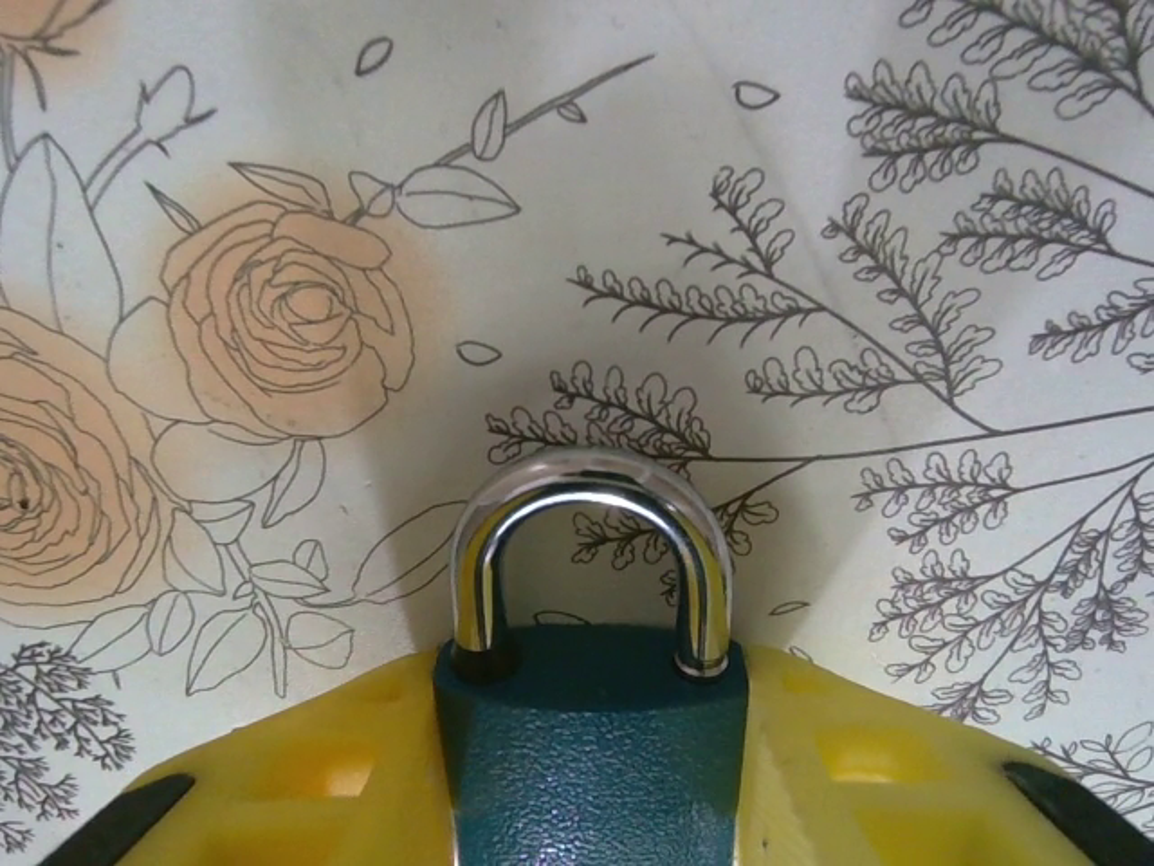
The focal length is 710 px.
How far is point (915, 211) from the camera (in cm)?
7.1
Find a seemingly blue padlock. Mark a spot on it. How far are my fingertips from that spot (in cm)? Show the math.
Where the fingertips would meet: pixel (596, 691), depth ≈ 9.4 cm
Seemingly blue padlock: pixel (595, 738), depth ≈ 7.8 cm
Forward = object depth − fingertip depth = 7.8 − 9.4 = -1.6 cm
Right of the fingertips ≈ 0.0 cm
Down from the fingertips ≈ 0.0 cm
Distance = √(forward² + right² + down²) = √((-1.6)² + 0.0² + 0.0²) = 1.6 cm
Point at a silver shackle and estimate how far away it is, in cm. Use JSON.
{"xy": [567, 477], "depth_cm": 7.6}
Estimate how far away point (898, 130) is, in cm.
6.8
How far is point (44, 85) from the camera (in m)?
0.07
